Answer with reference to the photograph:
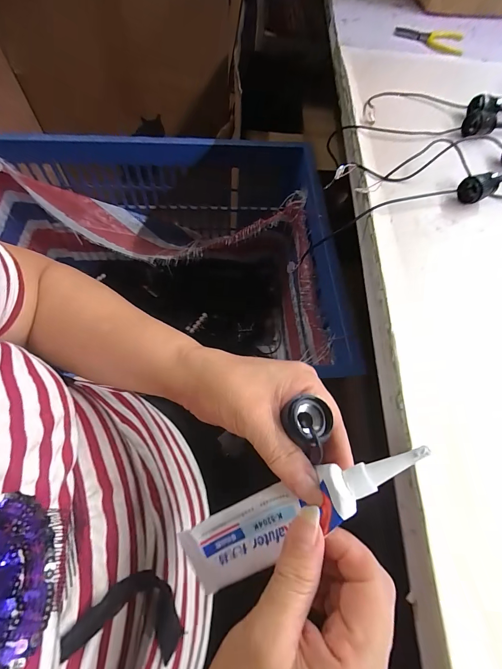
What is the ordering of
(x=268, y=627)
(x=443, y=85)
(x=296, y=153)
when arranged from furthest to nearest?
(x=296, y=153) > (x=443, y=85) > (x=268, y=627)

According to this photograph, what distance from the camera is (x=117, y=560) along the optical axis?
0.695ft

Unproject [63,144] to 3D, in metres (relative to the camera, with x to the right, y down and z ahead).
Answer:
(-0.451, -0.458, 0.756)

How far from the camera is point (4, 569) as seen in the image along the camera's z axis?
15.6cm

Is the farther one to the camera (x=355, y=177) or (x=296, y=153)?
(x=296, y=153)

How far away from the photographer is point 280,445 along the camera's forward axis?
0.178 m

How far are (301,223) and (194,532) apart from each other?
0.676 metres

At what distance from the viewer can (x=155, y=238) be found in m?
0.951

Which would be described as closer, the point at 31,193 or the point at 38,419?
the point at 38,419

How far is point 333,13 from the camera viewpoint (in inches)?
23.52

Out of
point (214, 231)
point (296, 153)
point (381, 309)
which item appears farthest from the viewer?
point (214, 231)

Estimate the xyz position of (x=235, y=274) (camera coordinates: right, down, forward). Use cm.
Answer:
(-5.5, -22.0, 115.2)

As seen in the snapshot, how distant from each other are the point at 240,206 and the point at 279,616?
949mm

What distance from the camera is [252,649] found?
0.441 feet

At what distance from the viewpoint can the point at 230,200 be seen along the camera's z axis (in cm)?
91.9

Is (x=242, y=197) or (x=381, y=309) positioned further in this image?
(x=242, y=197)

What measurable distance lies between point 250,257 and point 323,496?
1011mm

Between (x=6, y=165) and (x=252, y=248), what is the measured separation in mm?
693

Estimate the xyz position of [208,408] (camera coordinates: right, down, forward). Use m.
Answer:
(-0.026, 0.045, 0.195)

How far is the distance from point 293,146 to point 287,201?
0.447 ft

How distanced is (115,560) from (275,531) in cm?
11.6

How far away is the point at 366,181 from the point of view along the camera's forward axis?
1.239 ft

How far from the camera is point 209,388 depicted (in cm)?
19.4
